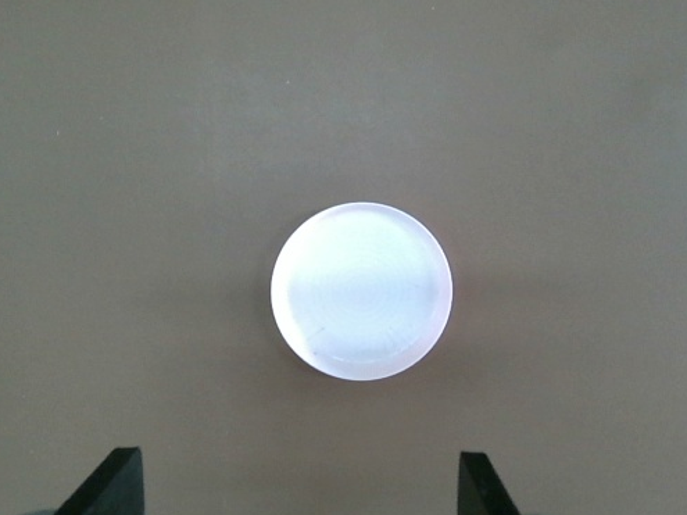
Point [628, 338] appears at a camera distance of 22.4 in.
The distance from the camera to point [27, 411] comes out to 22.8 in.
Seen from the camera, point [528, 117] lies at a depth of 21.4 in.
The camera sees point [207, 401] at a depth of 22.7 in.
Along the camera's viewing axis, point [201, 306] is 22.2 in out.
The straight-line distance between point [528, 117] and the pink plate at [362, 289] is 9.5 in.
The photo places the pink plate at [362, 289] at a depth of 22.0 in.
